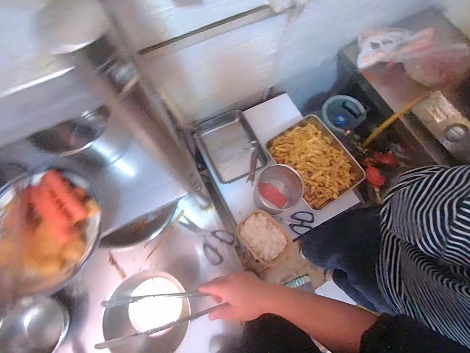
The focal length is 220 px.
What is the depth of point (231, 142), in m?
0.78
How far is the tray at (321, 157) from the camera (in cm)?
78.1
